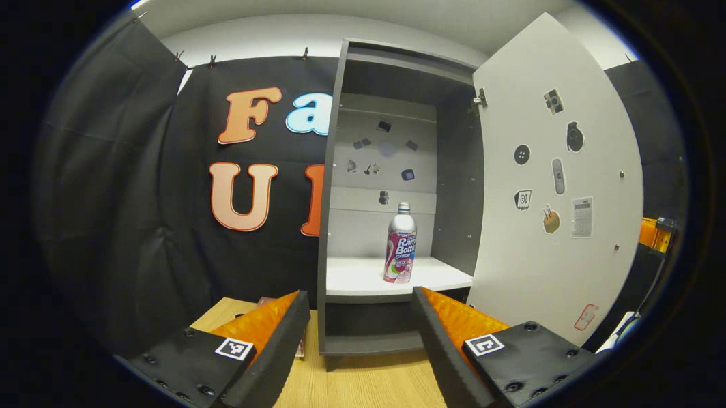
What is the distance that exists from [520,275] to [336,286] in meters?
0.360

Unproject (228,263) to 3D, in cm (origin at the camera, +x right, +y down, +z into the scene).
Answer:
(-57.6, 30.1, 78.1)

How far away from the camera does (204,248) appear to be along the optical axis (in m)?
0.777

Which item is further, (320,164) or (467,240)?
(320,164)

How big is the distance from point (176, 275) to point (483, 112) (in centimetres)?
137.9

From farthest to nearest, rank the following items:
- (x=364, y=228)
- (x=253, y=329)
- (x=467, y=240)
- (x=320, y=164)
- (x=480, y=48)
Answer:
(x=480, y=48)
(x=320, y=164)
(x=364, y=228)
(x=467, y=240)
(x=253, y=329)

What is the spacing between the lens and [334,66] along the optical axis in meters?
0.876

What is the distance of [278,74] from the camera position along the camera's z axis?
2.707ft

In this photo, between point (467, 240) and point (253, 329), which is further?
point (467, 240)

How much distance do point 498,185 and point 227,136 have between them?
39.67 inches

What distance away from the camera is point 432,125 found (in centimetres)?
71.8

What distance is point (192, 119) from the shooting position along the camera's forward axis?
734 mm

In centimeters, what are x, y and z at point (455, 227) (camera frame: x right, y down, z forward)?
(26.4, 7.8, 58.2)

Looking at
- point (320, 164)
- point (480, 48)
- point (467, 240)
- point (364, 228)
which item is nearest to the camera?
point (467, 240)

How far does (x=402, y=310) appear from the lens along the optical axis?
25.53 inches

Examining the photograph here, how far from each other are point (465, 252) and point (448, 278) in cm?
9.3

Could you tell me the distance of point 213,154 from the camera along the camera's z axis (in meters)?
0.774

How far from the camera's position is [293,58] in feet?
2.742

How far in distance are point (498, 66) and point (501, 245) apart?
18.26 inches

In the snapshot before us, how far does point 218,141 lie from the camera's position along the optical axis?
77.2 cm

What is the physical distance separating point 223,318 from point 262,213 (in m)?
0.516

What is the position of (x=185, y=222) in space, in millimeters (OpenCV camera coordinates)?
(-806, 110, 756)
